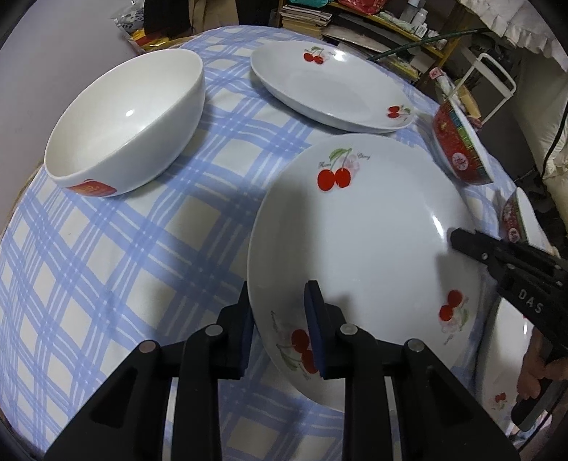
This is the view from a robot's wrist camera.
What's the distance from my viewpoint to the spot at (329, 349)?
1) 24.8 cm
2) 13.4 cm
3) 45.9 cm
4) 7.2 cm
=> 4
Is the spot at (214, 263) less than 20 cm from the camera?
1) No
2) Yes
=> 2
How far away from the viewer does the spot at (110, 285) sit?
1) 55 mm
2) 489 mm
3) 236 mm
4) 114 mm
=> 4
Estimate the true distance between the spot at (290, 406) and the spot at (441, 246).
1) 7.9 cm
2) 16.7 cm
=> 2
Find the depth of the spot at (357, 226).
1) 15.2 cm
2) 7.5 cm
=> 1
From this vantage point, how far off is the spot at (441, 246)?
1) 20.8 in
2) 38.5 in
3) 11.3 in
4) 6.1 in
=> 4
